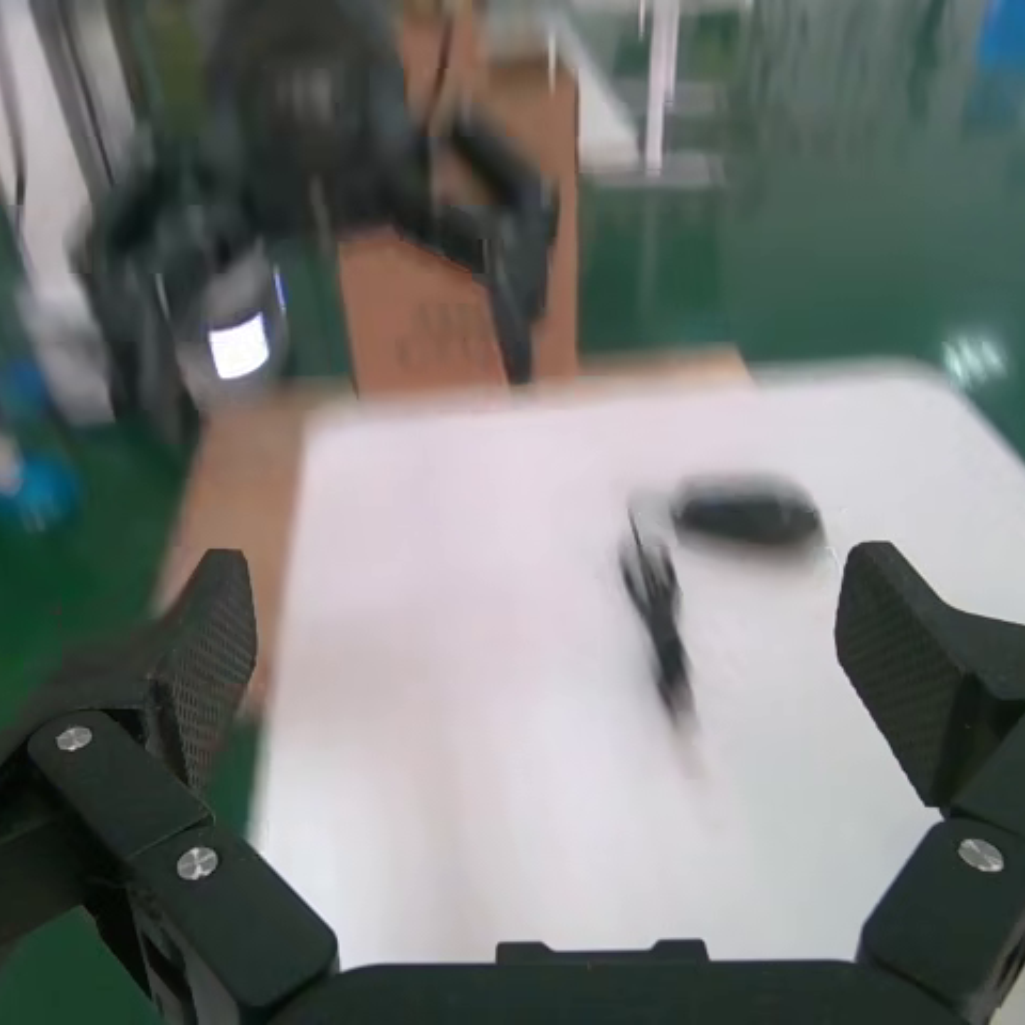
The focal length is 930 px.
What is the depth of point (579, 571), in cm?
62.0
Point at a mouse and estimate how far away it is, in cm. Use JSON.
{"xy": [750, 511], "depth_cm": 64.3}
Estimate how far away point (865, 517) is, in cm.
66.0
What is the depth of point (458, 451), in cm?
71.4
